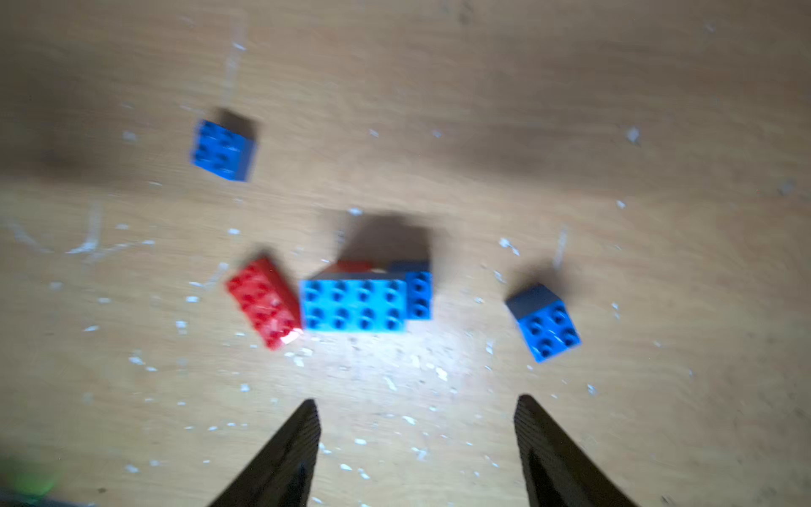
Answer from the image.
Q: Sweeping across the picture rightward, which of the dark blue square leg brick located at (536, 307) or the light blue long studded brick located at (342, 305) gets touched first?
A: the light blue long studded brick
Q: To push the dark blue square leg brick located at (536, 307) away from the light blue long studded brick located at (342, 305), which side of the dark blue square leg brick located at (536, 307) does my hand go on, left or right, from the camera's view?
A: left
